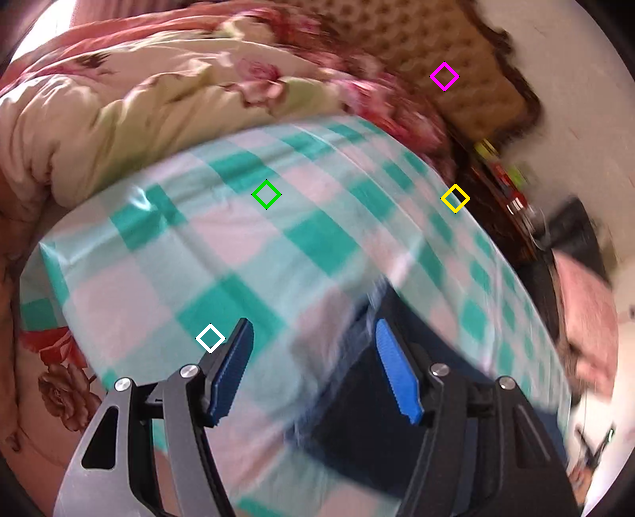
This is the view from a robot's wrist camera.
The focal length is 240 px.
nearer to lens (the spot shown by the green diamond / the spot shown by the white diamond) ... The spot shown by the white diamond.
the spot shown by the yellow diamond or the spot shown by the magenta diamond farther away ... The spot shown by the magenta diamond.
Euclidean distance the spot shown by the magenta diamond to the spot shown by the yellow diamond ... 1021 mm.
